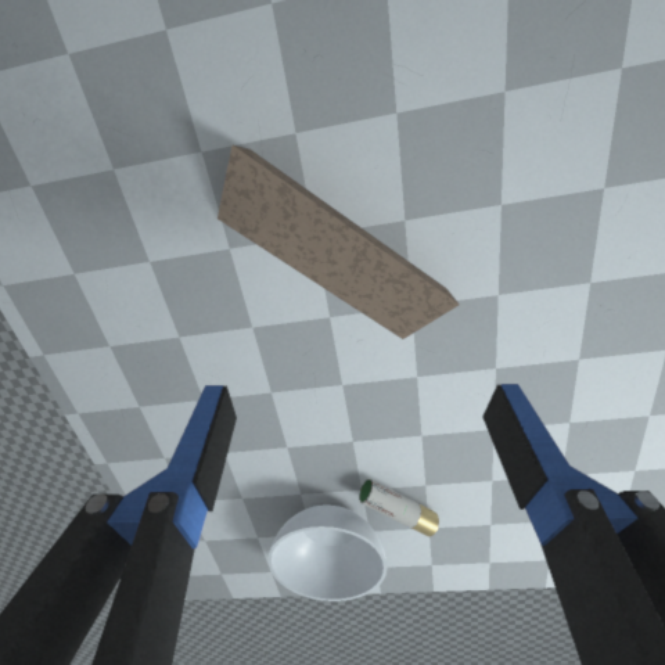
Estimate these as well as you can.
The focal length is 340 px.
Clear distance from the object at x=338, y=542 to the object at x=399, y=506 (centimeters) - 1.2 centimetres
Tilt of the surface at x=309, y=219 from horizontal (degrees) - 35 deg
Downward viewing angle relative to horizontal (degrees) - 65 deg
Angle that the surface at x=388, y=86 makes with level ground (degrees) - 0 deg
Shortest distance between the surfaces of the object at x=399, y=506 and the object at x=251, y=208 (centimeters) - 13.0 centimetres
